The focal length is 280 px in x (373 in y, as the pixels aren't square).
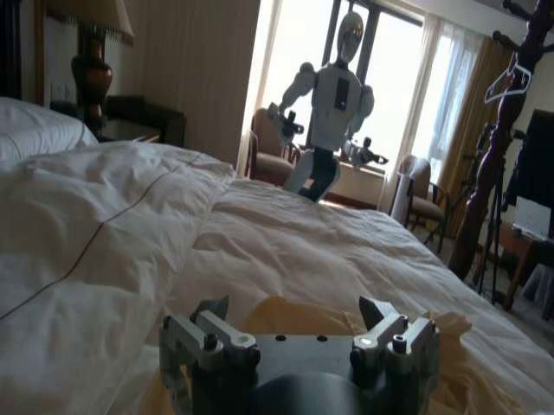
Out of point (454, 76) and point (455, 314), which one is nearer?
point (455, 314)

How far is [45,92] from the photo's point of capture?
165.3 centimetres

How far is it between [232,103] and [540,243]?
3397 mm

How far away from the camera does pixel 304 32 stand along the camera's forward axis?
13.867ft

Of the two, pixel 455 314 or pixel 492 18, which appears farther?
pixel 492 18

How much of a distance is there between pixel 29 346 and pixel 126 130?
181.7 cm

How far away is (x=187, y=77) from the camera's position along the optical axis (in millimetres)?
3131

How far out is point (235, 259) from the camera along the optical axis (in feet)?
2.508

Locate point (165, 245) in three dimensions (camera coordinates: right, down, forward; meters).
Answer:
(-0.269, 0.062, 0.653)

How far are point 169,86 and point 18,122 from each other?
225.0cm

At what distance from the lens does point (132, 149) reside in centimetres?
110.1

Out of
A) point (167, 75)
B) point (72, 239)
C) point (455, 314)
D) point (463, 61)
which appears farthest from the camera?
point (463, 61)

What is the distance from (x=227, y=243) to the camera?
0.825m

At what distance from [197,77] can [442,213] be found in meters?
3.729

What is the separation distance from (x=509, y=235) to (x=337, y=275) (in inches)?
127.37

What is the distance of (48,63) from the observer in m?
1.641

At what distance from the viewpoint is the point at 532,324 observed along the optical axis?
9.114 ft

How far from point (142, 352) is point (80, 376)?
0.102 m

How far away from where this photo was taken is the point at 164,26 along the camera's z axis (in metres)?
2.999

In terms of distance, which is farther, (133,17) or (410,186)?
(410,186)

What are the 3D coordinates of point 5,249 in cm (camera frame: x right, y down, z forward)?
(-49.6, 5.3, 50.2)

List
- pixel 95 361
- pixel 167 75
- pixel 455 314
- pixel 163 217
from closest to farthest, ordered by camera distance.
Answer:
pixel 95 361, pixel 455 314, pixel 163 217, pixel 167 75

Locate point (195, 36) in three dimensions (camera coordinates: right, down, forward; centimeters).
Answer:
(-94.7, -142.9, 307.2)
